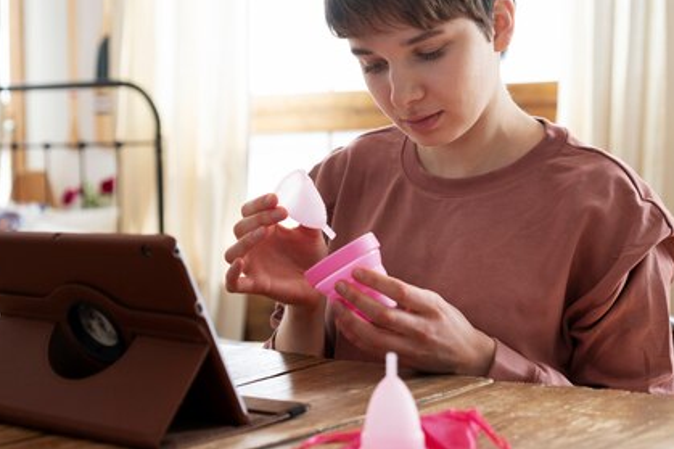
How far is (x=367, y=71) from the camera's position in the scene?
4.73ft

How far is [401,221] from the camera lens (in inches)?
60.7

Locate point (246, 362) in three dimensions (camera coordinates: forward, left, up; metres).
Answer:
(1.36, 0.10, -0.15)

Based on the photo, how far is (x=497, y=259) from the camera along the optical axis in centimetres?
142

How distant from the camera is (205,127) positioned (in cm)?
372

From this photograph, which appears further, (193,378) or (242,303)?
(242,303)

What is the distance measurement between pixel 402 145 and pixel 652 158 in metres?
1.31

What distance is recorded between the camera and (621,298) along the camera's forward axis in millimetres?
1344

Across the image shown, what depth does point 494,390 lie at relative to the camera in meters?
1.14

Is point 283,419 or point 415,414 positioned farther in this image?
point 283,419

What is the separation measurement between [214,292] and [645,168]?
1437 mm

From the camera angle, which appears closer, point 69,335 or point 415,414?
point 415,414

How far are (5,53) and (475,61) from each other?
11.3ft

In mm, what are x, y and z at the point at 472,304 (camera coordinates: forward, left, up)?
(1415, -159, -94)

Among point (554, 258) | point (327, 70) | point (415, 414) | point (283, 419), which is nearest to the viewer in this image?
point (415, 414)

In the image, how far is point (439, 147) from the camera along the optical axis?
157cm

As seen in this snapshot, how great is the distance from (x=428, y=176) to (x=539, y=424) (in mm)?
603

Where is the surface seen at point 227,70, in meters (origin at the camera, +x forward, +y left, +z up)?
(3.62, 0.33, 0.46)

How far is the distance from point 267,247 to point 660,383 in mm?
471

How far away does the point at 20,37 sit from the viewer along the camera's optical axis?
4.45 metres

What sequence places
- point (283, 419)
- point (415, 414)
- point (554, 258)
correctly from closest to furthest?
point (415, 414)
point (283, 419)
point (554, 258)

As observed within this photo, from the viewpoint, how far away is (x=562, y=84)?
2.96 meters

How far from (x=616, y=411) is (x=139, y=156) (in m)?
3.02
